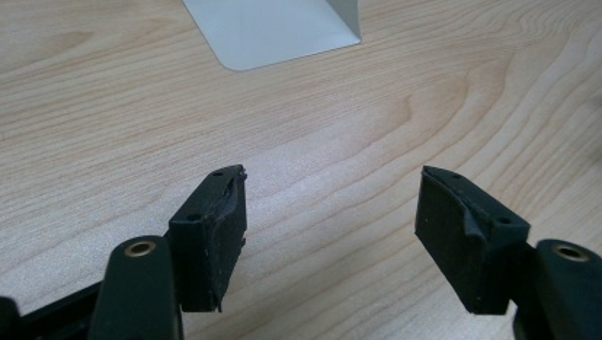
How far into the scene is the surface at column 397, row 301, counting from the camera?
Estimated at 11.6cm.
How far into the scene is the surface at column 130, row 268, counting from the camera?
Estimated at 6.1cm.
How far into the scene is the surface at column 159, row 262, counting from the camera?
Estimated at 6.2cm.
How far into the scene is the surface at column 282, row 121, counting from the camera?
Estimated at 14.7cm.
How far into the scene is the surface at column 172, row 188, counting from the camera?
Estimated at 12.0cm.
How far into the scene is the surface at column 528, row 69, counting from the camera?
Estimated at 21.5cm.
